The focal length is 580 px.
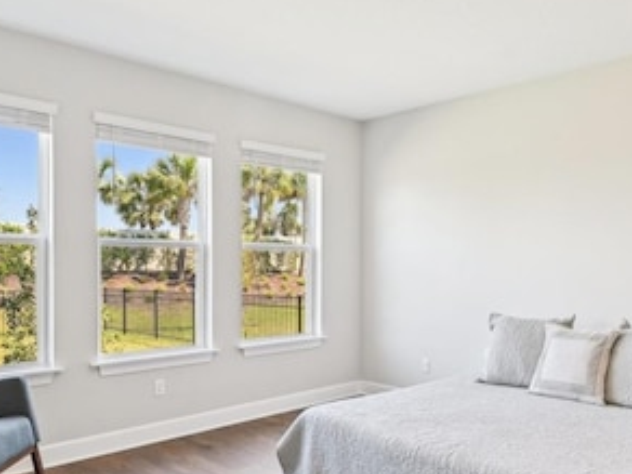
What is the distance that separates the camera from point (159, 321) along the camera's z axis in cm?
419

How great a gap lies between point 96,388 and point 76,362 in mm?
208

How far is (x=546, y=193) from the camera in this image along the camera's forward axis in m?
4.00

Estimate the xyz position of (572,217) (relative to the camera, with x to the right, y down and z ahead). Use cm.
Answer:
(177, -13, 384)

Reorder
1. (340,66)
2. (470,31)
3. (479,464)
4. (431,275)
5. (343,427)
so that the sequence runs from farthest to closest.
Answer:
(431,275), (340,66), (470,31), (343,427), (479,464)

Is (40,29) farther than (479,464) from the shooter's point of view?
Yes

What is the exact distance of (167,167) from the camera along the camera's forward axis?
4.28 m

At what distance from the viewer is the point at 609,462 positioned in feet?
6.94

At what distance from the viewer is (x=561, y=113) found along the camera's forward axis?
3.93 meters

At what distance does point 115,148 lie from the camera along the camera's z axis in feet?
13.2

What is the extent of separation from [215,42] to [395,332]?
2.74 meters

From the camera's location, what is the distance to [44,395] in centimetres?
364

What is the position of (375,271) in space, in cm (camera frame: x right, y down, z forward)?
(57, 32, 525)

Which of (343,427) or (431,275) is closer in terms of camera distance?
(343,427)

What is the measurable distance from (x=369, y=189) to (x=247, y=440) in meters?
2.47

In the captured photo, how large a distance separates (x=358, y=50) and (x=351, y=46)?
0.08 meters

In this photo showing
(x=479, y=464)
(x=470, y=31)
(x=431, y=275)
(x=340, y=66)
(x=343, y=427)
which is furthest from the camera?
(x=431, y=275)

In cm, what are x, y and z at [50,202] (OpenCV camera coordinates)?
(-156, -19, 374)

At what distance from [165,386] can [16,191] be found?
5.04 ft

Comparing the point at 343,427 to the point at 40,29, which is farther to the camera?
the point at 40,29

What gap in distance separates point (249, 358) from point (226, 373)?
0.75 ft

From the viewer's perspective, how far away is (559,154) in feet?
12.9

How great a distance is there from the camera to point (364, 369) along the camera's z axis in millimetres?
5314
